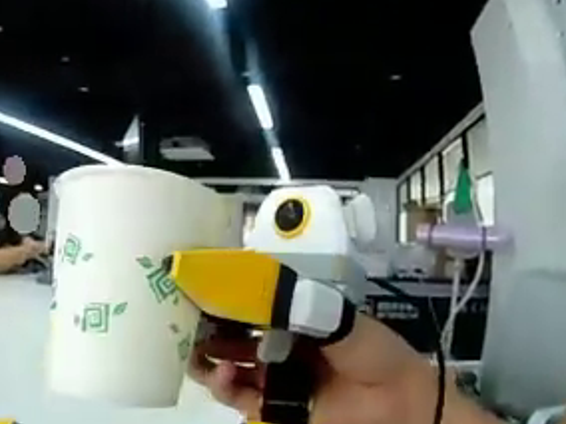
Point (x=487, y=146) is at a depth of 424 centimeters.
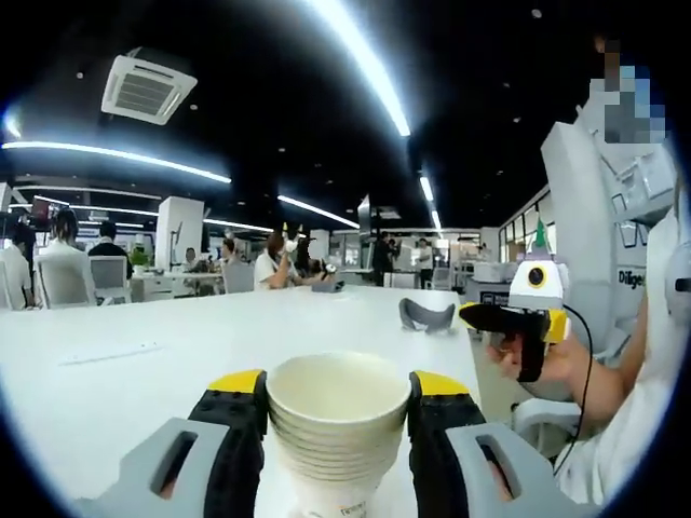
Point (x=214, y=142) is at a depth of 271 centimeters.
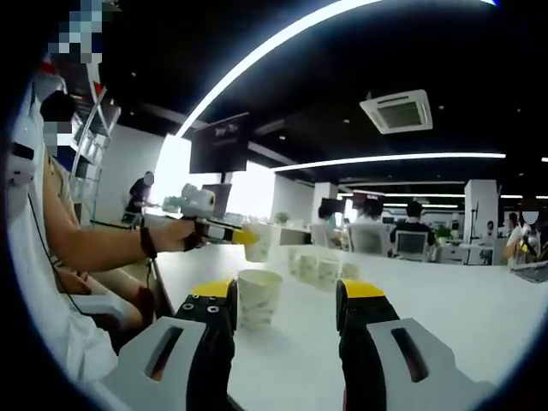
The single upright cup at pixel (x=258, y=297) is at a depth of 23 centimeters.
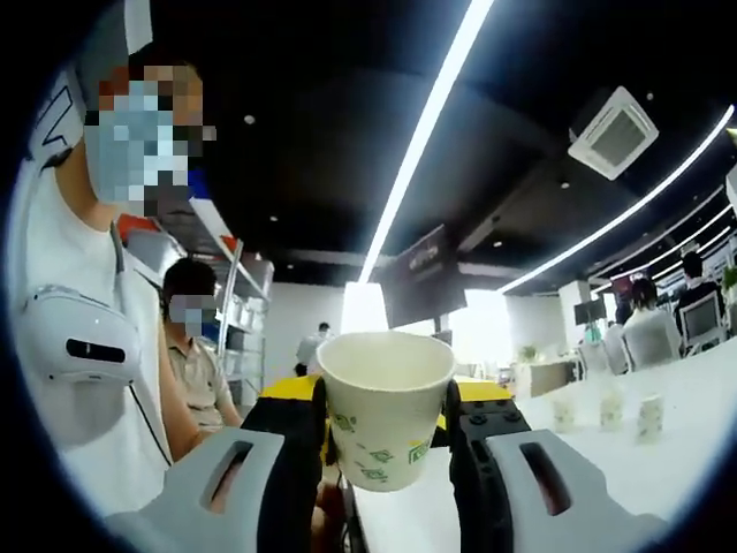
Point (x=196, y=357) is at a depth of 62 centimeters.
